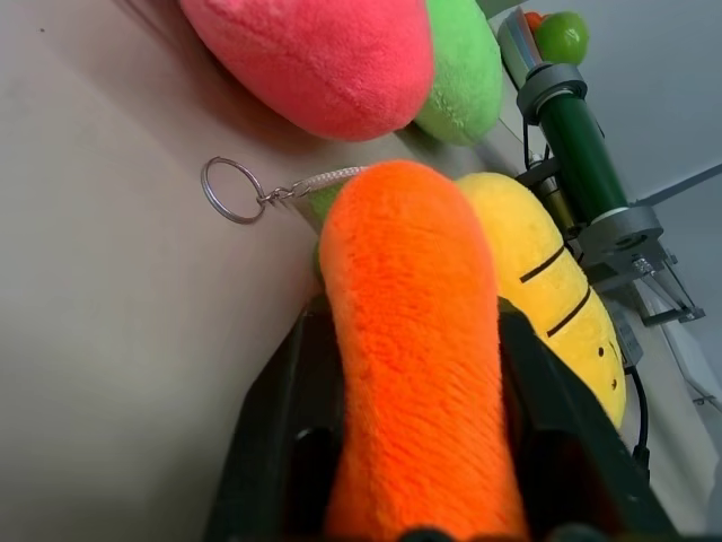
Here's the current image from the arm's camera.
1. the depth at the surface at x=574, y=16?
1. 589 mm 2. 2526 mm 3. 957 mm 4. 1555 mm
1.
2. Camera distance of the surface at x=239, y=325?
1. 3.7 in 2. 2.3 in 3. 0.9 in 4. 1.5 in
1.
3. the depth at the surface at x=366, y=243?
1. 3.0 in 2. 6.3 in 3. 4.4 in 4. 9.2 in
1.
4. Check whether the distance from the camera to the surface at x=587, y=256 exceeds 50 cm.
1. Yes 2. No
2.
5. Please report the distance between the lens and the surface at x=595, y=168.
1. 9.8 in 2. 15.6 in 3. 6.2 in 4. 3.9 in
1.
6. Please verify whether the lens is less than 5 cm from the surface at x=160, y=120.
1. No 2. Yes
1.
